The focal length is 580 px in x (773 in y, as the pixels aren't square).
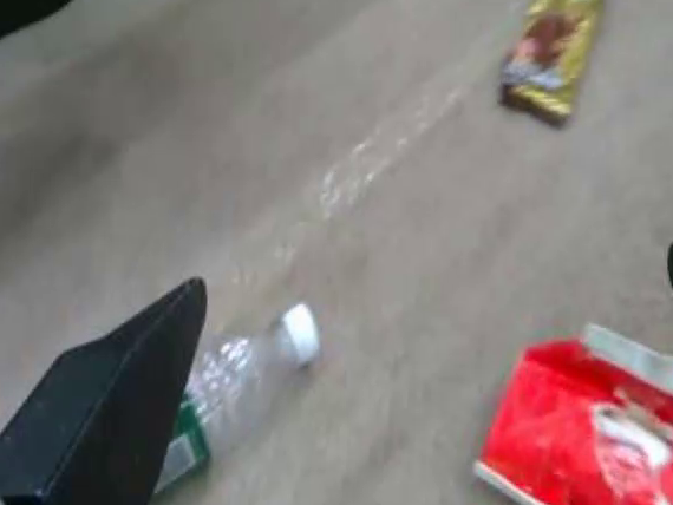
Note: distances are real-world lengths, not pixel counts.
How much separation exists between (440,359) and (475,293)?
2.16 inches

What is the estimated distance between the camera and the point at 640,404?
33.7 cm

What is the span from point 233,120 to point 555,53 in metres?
0.339

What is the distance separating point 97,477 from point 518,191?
469 millimetres

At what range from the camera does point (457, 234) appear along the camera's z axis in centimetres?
49.3

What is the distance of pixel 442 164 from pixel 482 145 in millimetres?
43

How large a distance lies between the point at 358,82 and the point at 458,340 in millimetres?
272

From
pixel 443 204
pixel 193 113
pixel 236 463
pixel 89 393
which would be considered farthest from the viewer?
pixel 193 113

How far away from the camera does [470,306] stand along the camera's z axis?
453 mm

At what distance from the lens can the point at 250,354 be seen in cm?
42.7

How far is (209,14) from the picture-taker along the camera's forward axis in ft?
2.411

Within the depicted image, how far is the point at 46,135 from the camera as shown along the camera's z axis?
0.650 m

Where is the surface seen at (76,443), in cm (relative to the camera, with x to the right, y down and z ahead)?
(-3.4, 1.9, 8.1)

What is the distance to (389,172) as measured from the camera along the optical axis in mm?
542

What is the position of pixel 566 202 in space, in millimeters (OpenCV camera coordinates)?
(201, -33, 492)

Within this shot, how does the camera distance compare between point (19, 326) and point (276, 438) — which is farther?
point (19, 326)

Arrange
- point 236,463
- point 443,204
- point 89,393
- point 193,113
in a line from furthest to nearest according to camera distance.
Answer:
point 193,113, point 443,204, point 236,463, point 89,393

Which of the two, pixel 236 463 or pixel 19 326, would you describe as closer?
pixel 236 463

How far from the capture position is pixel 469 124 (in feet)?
1.844

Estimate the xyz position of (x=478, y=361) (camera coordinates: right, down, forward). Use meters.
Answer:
(0.106, 0.061, 0.427)

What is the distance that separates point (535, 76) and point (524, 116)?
0.036 meters

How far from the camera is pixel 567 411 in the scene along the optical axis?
35.1 centimetres

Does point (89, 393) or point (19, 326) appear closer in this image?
point (89, 393)
